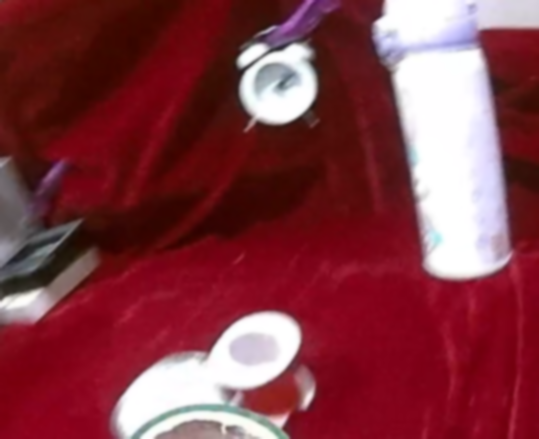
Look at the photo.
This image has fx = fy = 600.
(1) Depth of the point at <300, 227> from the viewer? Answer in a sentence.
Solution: Relative to the camera, the point at <300, 227> sits at a depth of 50.2 centimeters.
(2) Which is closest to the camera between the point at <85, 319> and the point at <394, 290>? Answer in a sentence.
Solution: For the point at <85, 319> versus the point at <394, 290>, closer to the camera is the point at <394, 290>.
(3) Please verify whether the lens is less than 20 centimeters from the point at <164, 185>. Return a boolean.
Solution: False
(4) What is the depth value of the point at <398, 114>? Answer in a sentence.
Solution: Looking through the camera, the point at <398, 114> is about 43.6 centimeters away.
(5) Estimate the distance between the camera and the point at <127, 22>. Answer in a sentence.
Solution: The image puts the point at <127, 22> at a depth of 42.4 centimeters.
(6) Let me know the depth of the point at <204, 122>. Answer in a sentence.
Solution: The point at <204, 122> lies at roughly 45.9 centimeters from the camera.
